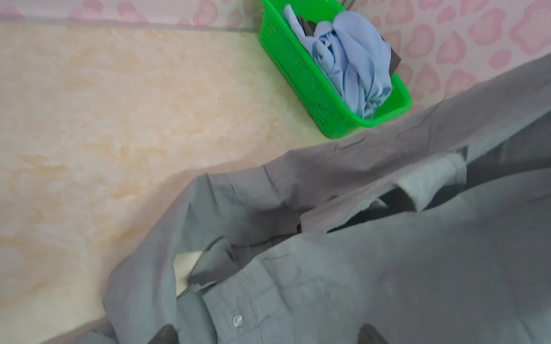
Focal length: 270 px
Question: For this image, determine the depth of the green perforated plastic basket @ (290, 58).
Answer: Approx. 22 inches

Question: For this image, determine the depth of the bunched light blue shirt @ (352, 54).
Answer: Approx. 20 inches

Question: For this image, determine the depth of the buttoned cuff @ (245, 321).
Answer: Approx. 11 inches

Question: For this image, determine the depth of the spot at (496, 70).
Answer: Approx. 24 inches

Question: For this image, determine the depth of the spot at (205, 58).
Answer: Approx. 21 inches

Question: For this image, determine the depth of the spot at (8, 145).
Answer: Approx. 12 inches

